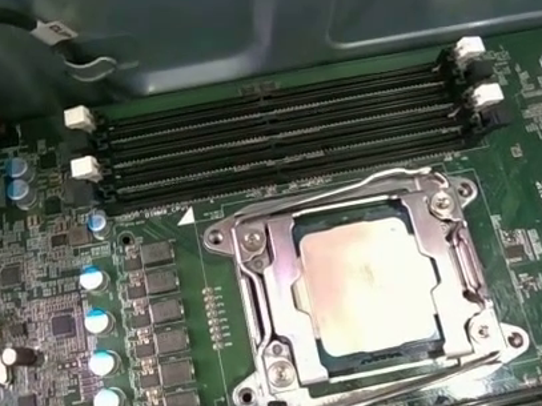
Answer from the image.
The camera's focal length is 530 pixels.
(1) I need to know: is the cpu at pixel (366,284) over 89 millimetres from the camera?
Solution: yes
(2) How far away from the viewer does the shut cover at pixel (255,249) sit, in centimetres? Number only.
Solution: 18.4
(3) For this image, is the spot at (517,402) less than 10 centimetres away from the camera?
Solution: no
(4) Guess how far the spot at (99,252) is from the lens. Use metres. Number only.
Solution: 0.187
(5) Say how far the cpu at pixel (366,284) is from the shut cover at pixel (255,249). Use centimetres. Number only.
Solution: 4.0
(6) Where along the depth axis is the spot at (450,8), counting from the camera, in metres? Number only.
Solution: 0.206
